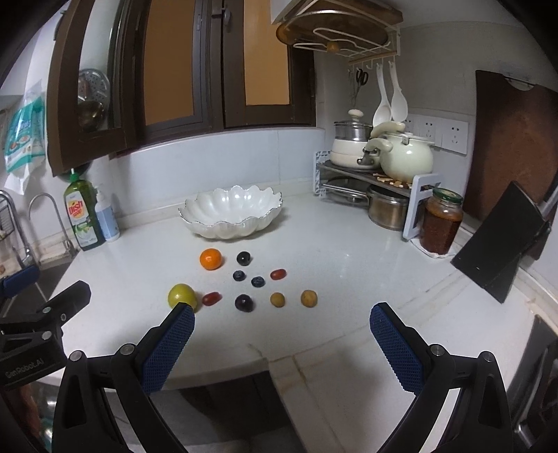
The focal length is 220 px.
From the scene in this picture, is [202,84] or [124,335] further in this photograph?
[202,84]

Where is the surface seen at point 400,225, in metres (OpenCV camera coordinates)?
(0.320, -0.038, 0.520)

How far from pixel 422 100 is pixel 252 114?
0.57m

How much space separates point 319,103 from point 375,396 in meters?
0.87

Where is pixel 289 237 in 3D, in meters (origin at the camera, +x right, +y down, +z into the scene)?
(0.019, -0.005, 0.517)

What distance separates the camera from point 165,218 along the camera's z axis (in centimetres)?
65.3

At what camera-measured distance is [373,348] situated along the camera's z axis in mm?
245

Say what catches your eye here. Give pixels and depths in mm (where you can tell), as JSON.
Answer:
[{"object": "jar", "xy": [441, 225], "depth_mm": 384}, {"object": "dark knife block", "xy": [499, 240]}]

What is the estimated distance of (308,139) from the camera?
719 millimetres

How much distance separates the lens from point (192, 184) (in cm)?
65.4

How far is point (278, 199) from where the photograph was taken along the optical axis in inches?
22.97

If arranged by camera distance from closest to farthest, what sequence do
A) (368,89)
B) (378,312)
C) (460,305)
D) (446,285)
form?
(378,312) < (460,305) < (446,285) < (368,89)

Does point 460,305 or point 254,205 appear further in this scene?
point 254,205

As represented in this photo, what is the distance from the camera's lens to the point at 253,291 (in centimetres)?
35.7

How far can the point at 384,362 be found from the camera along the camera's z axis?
0.22 meters

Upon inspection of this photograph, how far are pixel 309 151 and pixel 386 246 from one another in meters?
0.46

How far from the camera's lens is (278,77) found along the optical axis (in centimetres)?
64.5

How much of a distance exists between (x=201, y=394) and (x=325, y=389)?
0.17 m
